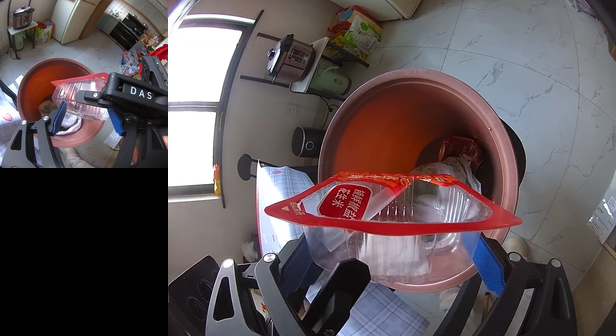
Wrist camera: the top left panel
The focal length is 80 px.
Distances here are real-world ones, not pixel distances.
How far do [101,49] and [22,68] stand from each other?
1.65 m

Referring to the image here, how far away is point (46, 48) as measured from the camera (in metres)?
1.09

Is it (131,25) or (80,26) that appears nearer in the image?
(80,26)

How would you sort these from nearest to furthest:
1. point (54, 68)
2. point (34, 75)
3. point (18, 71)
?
point (34, 75)
point (54, 68)
point (18, 71)

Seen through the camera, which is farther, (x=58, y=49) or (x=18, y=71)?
(x=58, y=49)

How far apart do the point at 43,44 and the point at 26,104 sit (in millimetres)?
1285

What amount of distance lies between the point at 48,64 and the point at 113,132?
44.11 inches

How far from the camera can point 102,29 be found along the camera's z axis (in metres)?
2.34

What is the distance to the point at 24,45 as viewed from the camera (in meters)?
0.92

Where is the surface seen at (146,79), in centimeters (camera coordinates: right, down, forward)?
(10.0, -0.7, 9.9)

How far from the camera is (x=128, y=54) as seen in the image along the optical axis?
1.83 m

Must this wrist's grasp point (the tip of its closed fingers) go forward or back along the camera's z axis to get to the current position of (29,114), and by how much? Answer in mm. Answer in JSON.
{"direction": "forward", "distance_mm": 30}

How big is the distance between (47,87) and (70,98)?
18.1cm

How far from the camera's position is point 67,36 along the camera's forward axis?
3.779 ft

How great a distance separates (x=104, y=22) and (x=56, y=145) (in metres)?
3.00

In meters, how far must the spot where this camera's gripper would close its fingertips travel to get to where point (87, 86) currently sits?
0.03

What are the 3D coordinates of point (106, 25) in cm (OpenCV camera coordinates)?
(75.6, -204.3, 215.0)

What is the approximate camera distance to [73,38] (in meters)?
1.34

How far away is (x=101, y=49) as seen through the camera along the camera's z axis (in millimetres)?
1705

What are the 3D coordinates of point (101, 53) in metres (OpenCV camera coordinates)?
(0.367, -0.677, 1.635)

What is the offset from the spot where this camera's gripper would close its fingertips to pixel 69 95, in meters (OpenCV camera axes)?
(-0.031, -0.012, 0.013)

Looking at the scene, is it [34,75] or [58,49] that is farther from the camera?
[58,49]

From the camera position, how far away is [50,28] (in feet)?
3.19

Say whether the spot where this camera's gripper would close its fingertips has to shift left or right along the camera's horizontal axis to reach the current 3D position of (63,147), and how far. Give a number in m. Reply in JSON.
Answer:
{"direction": "left", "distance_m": 0.052}

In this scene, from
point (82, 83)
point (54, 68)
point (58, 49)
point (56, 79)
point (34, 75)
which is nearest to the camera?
point (82, 83)

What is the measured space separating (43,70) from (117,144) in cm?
116.7

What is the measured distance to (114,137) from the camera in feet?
2.75
